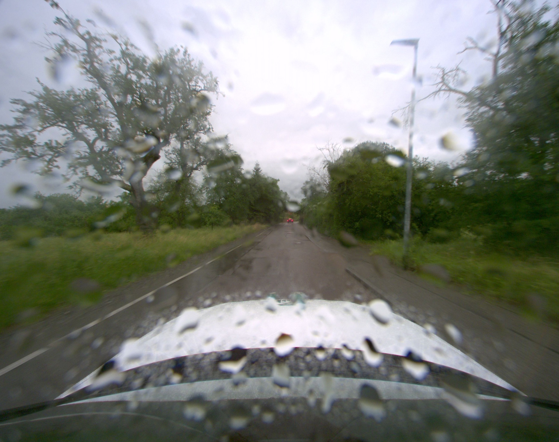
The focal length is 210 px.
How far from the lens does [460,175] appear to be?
253 inches

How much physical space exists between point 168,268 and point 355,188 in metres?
10.5

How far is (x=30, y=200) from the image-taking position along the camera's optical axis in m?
28.7

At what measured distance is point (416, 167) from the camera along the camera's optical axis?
12.4m

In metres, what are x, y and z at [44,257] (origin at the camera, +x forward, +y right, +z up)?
(4.46, -5.08, -0.80)

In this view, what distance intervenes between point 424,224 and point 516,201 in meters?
8.18

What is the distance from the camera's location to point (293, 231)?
26494 millimetres

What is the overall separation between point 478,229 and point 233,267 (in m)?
7.14

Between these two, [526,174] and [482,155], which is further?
[482,155]

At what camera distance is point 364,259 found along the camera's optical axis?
7.29m

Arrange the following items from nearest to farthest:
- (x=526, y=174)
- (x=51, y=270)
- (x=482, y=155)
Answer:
(x=51, y=270) < (x=526, y=174) < (x=482, y=155)

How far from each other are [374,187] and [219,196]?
19.6 m

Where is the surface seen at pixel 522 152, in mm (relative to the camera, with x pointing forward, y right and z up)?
(5224, 5966, 1667)

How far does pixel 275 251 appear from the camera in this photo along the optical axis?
32.9ft

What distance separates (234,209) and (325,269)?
25905mm

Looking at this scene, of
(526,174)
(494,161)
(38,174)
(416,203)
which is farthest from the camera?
(38,174)

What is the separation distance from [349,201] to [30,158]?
1817 centimetres

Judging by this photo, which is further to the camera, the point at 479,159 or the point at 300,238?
the point at 300,238

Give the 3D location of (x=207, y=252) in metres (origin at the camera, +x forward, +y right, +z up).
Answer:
(10.81, -3.93, -1.66)

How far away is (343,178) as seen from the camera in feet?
44.8

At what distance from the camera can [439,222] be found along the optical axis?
7767 mm

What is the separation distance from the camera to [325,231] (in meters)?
18.7

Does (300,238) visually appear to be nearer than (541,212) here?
No
